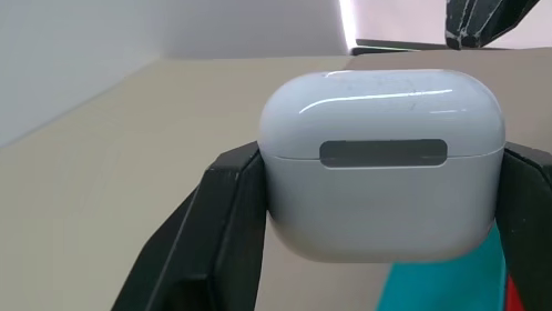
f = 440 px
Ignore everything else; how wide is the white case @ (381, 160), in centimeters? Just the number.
4.5
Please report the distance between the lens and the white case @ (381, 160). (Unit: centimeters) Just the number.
8.6
